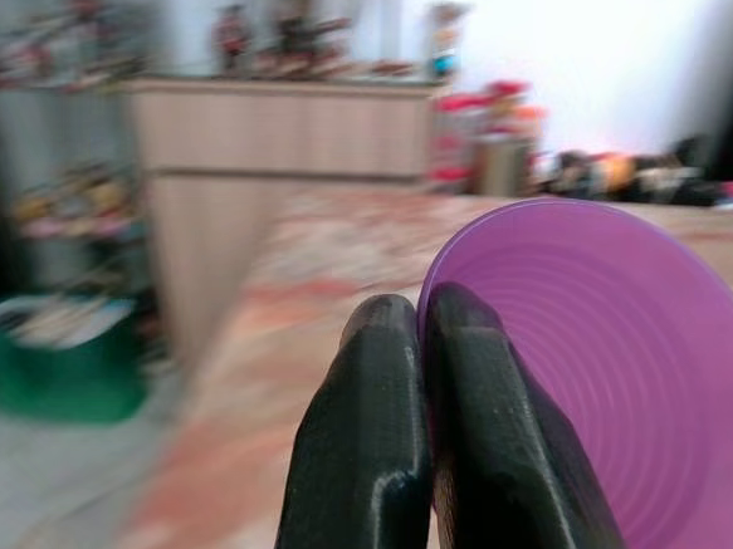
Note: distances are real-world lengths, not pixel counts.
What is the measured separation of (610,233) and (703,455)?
0.05 meters

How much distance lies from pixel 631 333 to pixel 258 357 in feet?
1.10

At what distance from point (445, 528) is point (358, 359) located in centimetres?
2.4

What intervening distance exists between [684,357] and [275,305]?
0.41 m

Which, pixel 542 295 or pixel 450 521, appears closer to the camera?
pixel 450 521

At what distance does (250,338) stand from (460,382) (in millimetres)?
394

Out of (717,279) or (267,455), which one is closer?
(717,279)

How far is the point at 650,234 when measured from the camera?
4.65 inches

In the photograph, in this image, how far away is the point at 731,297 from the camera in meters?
0.11

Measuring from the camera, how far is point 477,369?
2.62 inches

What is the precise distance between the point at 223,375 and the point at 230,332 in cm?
6.0

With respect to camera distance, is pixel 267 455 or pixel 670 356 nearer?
pixel 670 356

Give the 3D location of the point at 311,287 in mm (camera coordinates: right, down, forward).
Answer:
(-57, 14, 532)

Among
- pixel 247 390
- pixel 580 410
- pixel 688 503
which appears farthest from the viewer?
pixel 247 390

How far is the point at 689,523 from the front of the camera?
96mm

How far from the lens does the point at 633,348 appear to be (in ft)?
0.40

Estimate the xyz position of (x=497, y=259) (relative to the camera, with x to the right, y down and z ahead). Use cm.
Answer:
(3.2, -0.4, 12.3)

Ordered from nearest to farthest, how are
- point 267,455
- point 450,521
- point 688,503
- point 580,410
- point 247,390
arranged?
point 450,521, point 688,503, point 580,410, point 267,455, point 247,390

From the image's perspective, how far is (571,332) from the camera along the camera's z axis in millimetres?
126

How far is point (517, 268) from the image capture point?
125 mm

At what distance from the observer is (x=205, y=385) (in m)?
0.38

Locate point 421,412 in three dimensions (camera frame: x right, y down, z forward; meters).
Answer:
(0.007, 0.017, 0.063)

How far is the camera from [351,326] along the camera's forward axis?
0.08 metres
